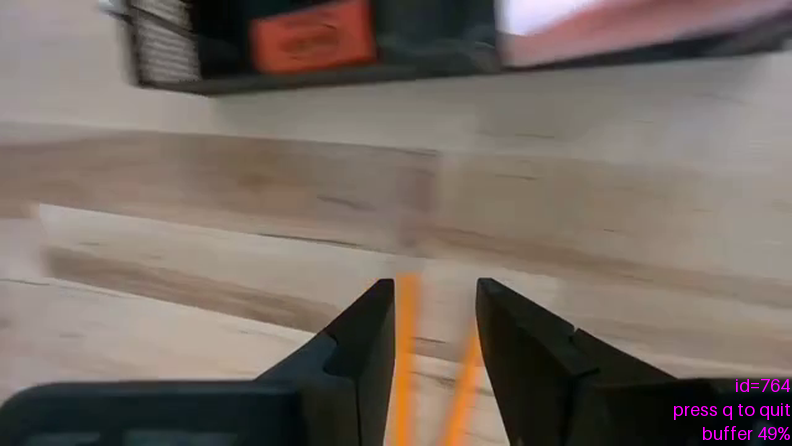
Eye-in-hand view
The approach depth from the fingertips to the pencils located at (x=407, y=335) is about 0.049 m.
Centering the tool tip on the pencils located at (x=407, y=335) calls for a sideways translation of 0.009 m left.
